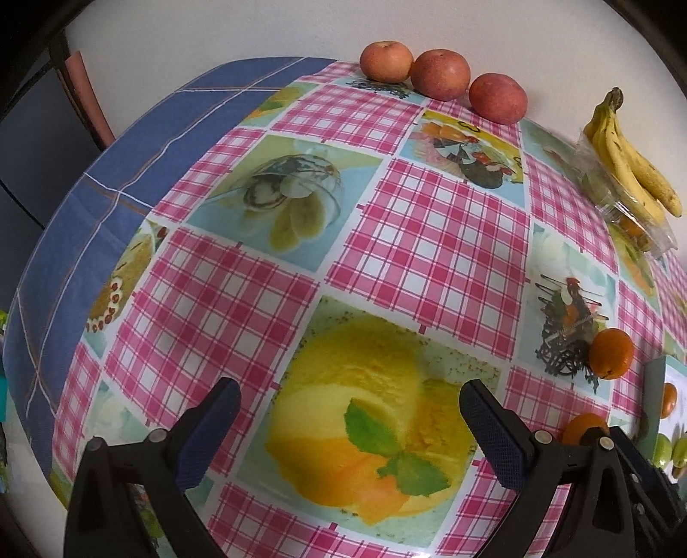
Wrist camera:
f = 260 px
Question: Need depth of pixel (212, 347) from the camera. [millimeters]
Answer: 137mm

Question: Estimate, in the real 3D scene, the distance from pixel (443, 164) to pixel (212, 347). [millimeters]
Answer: 219mm

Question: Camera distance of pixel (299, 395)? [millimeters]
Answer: 129mm

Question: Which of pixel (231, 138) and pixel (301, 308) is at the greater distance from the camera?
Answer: Pixel (231, 138)

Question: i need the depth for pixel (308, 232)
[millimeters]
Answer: 165mm

